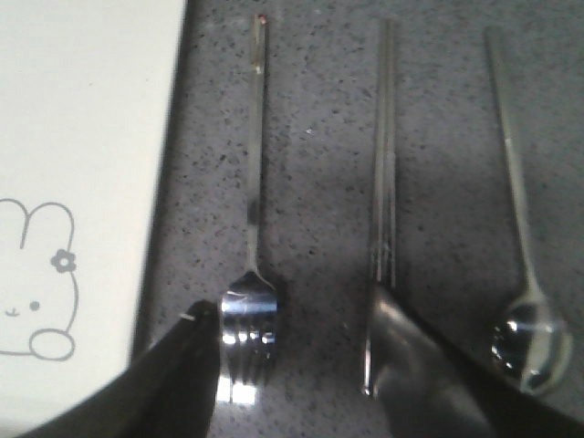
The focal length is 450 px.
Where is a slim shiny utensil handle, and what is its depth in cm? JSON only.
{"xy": [494, 34], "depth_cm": 24.2}
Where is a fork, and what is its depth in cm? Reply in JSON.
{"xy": [250, 300], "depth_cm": 19.8}
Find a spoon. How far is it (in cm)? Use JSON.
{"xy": [532, 339], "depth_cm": 21.2}
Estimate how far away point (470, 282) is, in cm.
21.7
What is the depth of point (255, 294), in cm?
20.0
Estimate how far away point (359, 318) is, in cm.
21.4
